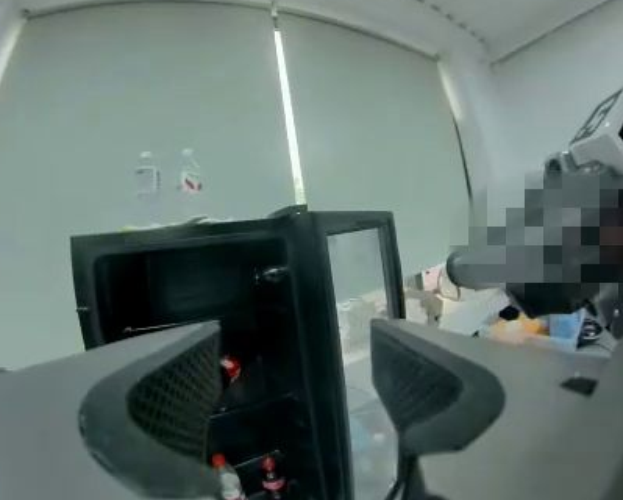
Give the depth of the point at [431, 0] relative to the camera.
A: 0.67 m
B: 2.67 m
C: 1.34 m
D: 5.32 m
C

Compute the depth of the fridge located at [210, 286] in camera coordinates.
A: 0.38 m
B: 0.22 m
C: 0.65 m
C

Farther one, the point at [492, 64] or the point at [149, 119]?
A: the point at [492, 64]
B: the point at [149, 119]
A

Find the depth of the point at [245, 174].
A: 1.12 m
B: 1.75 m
A

